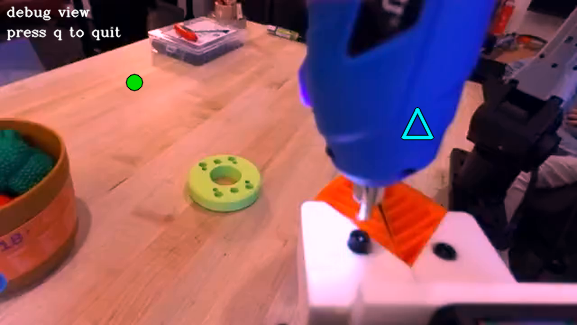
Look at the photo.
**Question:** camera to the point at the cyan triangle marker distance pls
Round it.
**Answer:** 0.09 metres

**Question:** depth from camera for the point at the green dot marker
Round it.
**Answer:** 0.60 metres

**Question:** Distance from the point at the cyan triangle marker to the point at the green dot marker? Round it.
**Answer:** 0.61 metres

